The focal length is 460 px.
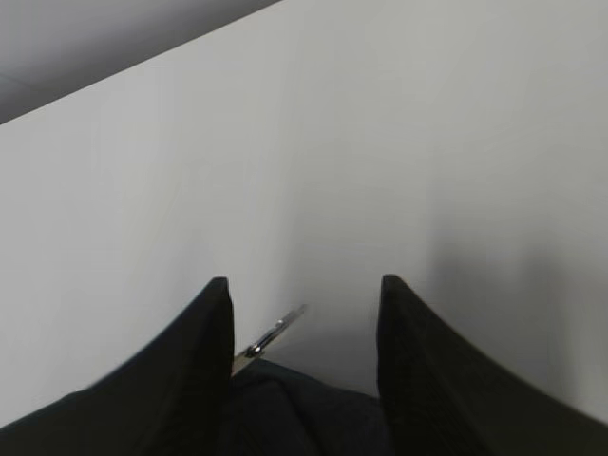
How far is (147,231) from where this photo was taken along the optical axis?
0.982 feet

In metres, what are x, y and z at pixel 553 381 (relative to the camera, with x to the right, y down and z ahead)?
(0.091, 0.063, 0.173)

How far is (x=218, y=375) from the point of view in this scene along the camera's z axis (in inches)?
4.00

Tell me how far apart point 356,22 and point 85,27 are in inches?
8.78

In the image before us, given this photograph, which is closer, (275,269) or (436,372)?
(436,372)

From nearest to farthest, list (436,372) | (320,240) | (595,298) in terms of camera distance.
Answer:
(436,372), (595,298), (320,240)

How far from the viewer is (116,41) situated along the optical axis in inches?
14.46

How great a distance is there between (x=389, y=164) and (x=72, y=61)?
313 millimetres

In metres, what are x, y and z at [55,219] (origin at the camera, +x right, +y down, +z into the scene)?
(-0.188, 0.007, 0.352)

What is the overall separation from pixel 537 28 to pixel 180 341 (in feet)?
0.614

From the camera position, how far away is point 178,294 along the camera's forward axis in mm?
278

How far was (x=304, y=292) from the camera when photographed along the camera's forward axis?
0.765 feet

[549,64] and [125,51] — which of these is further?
[125,51]

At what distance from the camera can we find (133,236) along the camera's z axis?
306 mm

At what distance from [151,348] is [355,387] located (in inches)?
5.80

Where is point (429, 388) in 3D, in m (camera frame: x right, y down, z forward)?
(0.020, 0.029, 0.077)

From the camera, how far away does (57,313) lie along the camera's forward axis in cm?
33.4

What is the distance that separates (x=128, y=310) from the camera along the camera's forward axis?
0.976ft

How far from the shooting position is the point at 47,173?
36.8 centimetres

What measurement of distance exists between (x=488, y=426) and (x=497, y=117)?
0.161 meters

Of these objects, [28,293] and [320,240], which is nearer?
[320,240]

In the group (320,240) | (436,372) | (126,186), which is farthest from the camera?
(126,186)

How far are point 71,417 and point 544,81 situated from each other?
19.5cm
